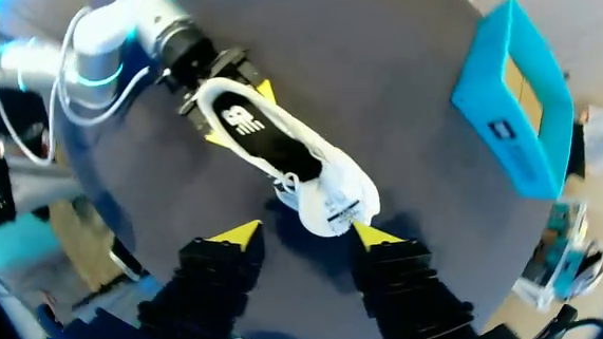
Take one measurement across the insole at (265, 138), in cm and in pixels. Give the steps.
Actual size ≈ 5.3 cm
Opposite edges: (252, 155), (276, 126)
Apparent size = √((276 - 252)² + (155 - 126)²) = 38 px
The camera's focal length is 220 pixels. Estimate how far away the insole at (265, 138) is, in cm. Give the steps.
Depth = focal length · actual size / apparent size = 220 · 5.3 / 38 = 30.7 cm
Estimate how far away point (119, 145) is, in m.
0.323
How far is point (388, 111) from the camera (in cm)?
35.7
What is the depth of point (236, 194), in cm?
33.5
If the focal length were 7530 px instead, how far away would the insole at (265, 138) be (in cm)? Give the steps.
Depth = focal length · actual size / apparent size = 7530 · 5.3 / 38 = 1050.2 cm
